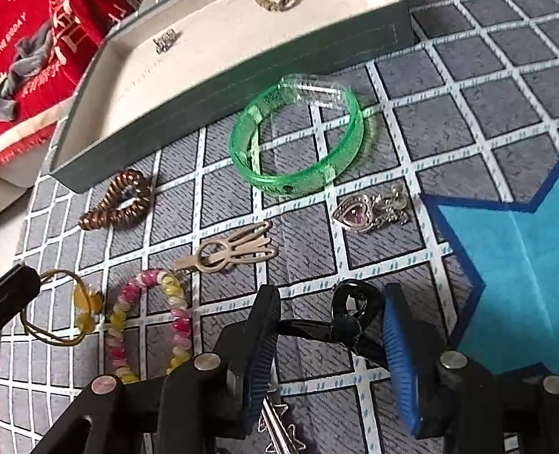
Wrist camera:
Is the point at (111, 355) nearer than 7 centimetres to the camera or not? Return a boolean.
False
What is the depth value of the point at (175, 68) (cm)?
28.0 centimetres
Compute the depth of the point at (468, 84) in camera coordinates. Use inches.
6.3 inches
